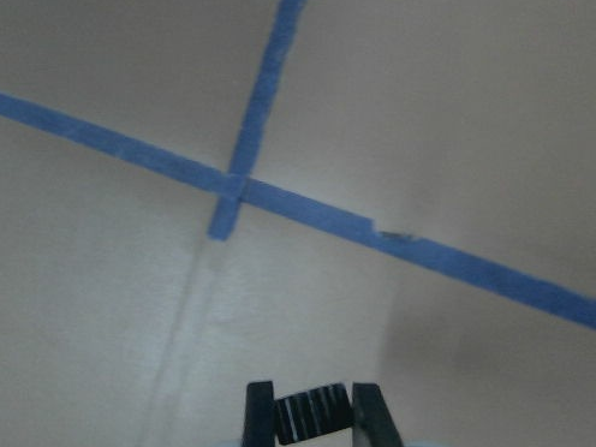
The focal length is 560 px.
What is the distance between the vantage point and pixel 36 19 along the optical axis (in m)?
0.24

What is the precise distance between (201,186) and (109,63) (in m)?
0.07

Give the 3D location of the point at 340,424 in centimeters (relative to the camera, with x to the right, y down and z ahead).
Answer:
(1.0, 4.9, 13.8)

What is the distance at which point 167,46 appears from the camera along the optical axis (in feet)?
0.73

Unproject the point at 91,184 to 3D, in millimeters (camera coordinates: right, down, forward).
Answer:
(-87, -17, 232)

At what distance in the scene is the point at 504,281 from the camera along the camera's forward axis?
194 mm

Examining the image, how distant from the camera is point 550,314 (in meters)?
0.19

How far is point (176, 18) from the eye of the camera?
0.22 meters

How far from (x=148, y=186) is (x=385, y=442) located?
0.14m

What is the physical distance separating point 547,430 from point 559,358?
0.082 feet

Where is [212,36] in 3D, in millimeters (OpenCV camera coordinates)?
(-34, -73, 217)

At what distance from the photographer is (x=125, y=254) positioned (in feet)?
0.75

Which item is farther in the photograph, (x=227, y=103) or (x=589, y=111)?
(x=227, y=103)

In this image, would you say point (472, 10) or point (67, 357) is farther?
point (67, 357)

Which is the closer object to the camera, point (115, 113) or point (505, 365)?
point (505, 365)

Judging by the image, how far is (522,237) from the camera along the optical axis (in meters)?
0.19

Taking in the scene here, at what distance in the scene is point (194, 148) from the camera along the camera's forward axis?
22.0cm

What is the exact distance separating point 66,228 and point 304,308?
0.358 ft

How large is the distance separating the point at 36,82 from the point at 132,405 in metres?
0.14

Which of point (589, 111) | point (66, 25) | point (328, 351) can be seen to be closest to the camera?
point (589, 111)

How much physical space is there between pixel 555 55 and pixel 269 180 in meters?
0.11

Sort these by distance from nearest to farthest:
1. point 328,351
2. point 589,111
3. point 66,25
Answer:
point 589,111 < point 328,351 < point 66,25

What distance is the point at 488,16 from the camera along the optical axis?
0.19 metres
